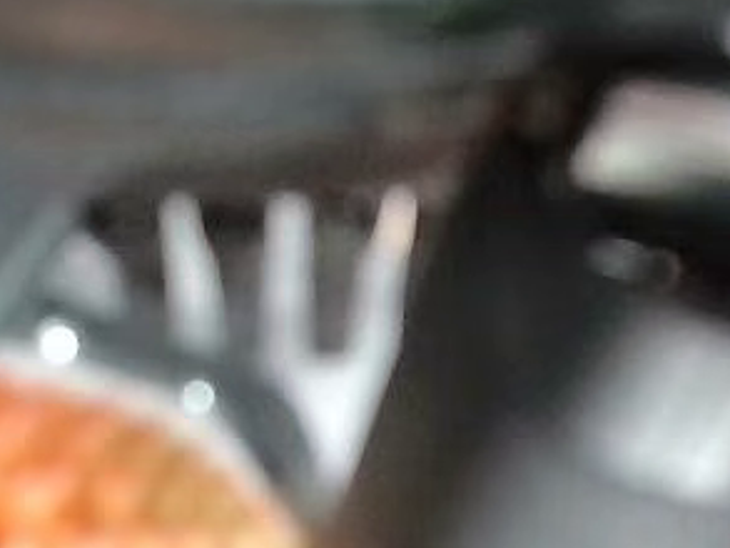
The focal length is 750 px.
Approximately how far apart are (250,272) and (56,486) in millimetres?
59

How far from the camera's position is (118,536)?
0.144 meters

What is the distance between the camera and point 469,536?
0.062 meters

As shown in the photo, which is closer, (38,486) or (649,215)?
(649,215)

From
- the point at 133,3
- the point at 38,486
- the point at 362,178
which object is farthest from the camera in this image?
the point at 38,486

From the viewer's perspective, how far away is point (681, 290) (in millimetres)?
56

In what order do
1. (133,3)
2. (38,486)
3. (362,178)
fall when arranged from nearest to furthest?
(133,3), (362,178), (38,486)

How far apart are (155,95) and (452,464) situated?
3.8 cm

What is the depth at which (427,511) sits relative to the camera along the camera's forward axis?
6.6cm

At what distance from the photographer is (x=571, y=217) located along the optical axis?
59 mm

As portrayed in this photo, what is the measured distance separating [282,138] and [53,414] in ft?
0.354

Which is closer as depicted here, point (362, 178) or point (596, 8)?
point (596, 8)

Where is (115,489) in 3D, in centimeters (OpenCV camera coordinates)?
(-5.2, 4.4, 14.8)

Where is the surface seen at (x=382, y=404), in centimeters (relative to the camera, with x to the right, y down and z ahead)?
(0.2, 1.3, 7.4)

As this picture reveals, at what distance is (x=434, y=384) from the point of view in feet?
0.211

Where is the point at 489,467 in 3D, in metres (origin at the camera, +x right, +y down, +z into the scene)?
(0.010, 0.015, 0.059)

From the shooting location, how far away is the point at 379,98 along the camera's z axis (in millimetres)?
66

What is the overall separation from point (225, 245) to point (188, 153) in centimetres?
6.9

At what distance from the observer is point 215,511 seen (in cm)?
15.7

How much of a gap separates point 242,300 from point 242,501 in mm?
46

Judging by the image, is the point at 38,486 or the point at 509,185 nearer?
the point at 509,185

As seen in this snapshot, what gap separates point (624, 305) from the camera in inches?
2.17
